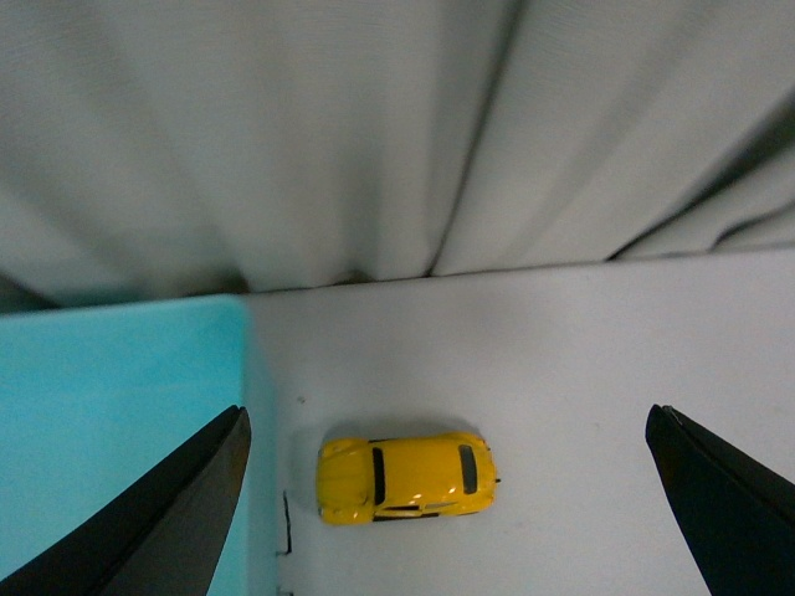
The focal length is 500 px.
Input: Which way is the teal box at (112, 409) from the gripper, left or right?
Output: left
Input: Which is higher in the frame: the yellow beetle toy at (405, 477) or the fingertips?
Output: the fingertips
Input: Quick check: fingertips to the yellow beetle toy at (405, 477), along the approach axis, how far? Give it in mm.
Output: 102
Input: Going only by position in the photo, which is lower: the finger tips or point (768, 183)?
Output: the finger tips
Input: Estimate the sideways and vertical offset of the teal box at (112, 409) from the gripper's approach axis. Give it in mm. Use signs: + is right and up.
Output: [-183, -137]
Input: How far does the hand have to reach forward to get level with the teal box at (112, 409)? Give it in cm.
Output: 15.3
